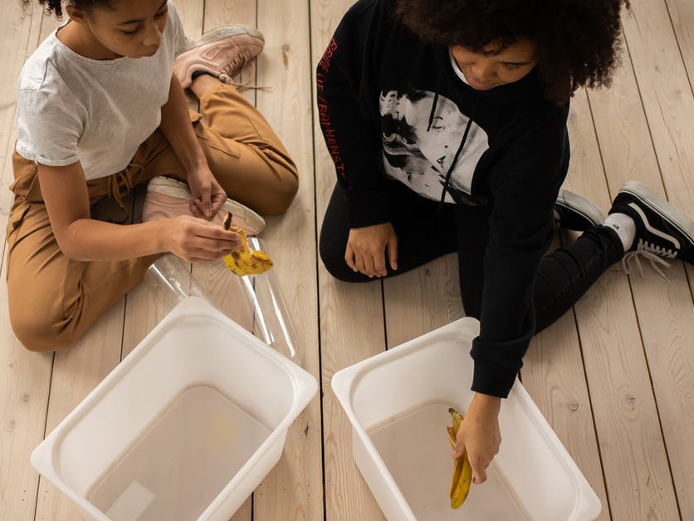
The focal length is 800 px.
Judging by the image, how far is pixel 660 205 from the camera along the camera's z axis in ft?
5.05

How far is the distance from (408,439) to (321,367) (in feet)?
0.65

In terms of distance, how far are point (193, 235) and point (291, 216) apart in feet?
1.55

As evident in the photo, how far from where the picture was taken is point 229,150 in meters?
1.52

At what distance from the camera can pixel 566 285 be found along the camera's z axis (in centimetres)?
143

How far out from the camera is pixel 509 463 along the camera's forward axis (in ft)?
4.33

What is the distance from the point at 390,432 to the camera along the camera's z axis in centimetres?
137

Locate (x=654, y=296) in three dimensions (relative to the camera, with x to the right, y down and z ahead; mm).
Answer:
(575, 67, 1551)

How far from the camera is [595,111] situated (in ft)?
5.74

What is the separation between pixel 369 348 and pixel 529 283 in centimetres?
42

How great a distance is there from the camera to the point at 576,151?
1701 mm

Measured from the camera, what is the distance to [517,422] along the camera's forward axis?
4.07ft

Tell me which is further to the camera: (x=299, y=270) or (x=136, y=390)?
(x=299, y=270)

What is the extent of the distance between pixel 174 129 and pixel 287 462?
0.61 metres

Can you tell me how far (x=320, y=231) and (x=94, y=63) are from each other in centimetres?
57

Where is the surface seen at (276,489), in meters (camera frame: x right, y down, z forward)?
(-0.12, 0.38, 1.32)

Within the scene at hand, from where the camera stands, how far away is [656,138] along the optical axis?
1726 millimetres

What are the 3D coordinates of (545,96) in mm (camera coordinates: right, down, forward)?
(226, -187, 936)

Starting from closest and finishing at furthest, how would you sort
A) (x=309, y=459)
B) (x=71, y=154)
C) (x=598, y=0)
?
(x=598, y=0)
(x=71, y=154)
(x=309, y=459)

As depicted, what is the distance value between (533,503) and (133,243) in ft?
2.44

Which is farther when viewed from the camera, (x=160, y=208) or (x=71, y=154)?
(x=160, y=208)

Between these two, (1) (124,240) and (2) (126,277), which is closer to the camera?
(1) (124,240)

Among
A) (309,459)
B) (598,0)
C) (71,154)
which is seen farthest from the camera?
(309,459)
